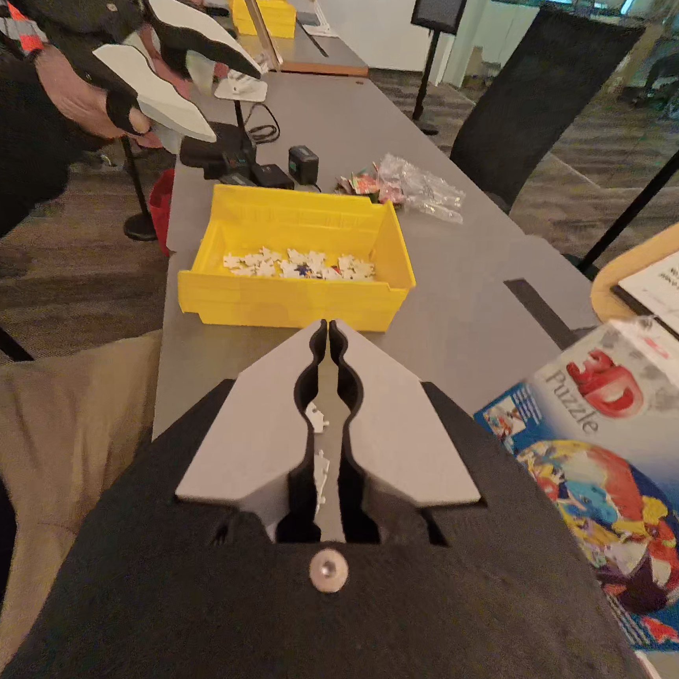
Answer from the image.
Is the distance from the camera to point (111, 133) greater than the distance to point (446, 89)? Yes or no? no
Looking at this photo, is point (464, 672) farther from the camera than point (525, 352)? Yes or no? no
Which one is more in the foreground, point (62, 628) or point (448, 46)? point (62, 628)
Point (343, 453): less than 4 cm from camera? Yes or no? no
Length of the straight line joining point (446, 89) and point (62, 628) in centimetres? 555.9 cm
